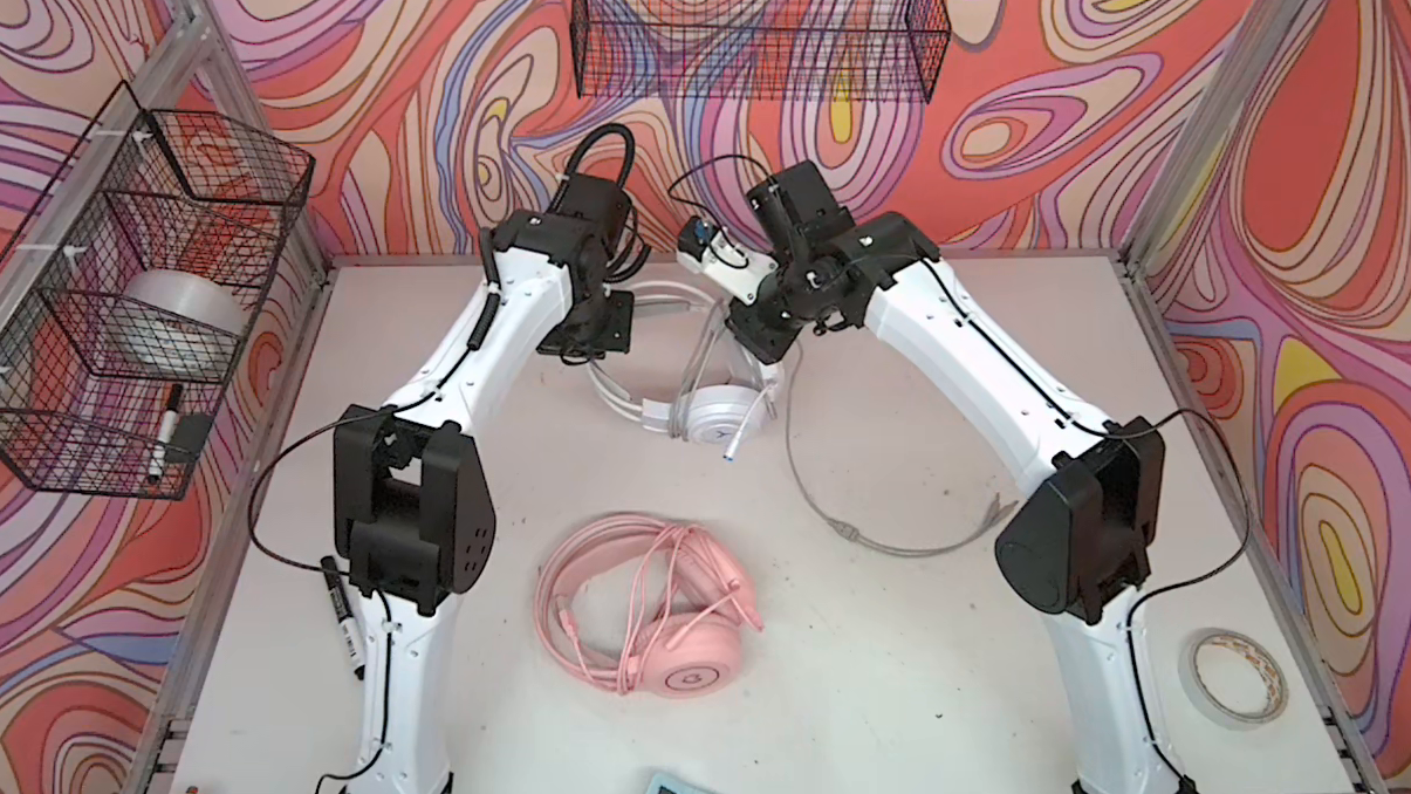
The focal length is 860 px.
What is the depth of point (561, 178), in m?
0.79
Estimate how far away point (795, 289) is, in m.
0.74
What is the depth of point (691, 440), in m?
0.90
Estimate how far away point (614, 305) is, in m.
0.88
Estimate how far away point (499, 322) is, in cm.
62.4
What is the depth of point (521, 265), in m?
0.67
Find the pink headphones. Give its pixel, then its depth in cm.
(707, 608), 77.4 cm
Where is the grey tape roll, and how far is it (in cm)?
(177, 321), 71.2 cm
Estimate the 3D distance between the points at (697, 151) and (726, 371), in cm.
34.3
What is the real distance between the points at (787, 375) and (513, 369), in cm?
36.8
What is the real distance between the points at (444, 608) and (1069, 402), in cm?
44.4
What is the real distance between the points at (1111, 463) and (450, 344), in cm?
47.0
